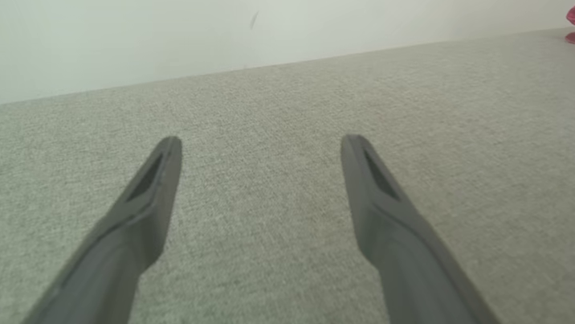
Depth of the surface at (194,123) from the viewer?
0.202 metres
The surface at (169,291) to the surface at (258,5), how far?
0.394 metres
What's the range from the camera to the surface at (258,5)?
0.441 metres
